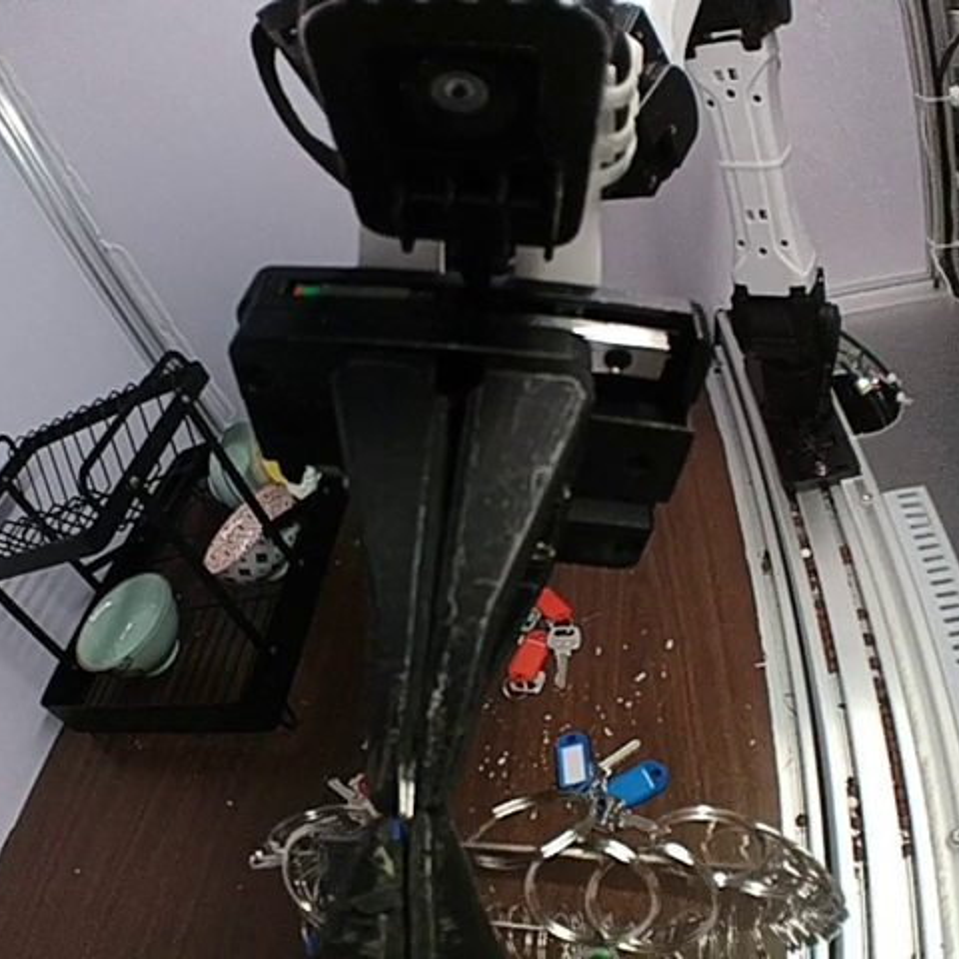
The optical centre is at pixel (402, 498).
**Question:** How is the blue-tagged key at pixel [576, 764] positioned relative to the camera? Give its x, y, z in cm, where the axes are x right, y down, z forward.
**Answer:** (11.3, 17.3, 40.6)

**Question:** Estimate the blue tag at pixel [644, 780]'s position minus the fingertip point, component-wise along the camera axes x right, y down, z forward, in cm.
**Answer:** (15.0, 12.3, 28.4)

